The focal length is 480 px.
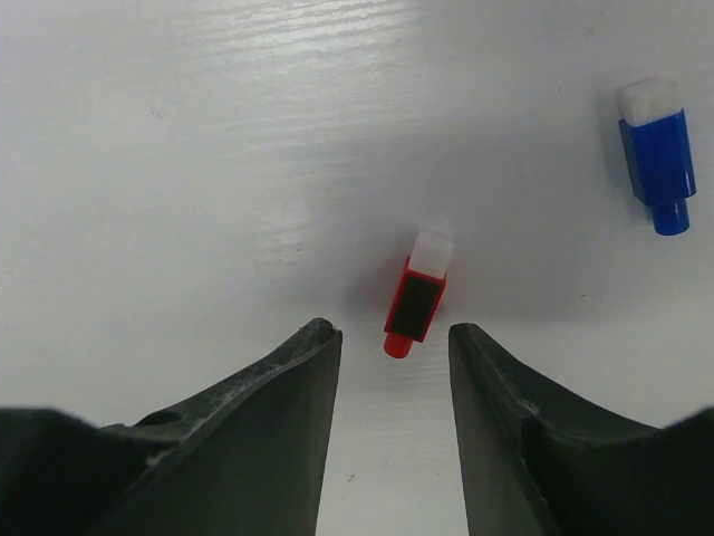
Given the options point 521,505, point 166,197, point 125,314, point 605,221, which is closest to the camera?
point 521,505

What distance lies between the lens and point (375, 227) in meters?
0.147

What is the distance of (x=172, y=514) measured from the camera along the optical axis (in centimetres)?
5.2

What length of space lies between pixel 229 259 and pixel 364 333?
0.168 ft

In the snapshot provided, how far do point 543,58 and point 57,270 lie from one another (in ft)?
0.561

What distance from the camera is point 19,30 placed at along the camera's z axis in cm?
13.9

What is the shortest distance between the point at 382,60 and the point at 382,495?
171 millimetres

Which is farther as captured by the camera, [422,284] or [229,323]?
[229,323]

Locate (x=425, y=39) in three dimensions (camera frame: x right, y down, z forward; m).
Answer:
(0.018, -0.058, 0.120)

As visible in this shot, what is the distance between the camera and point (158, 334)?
0.183 meters

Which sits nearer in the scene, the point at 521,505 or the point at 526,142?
the point at 521,505

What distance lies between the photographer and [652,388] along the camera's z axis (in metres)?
0.157

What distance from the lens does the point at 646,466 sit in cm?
3.9

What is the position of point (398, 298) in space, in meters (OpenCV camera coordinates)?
(0.013, 0.009, 0.146)

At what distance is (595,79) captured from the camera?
4.61 inches

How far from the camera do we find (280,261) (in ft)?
0.521

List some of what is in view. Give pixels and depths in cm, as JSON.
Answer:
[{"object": "red cap", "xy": [416, 295], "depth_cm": 14.5}, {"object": "blue cap", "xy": [658, 158], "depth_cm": 11.4}]
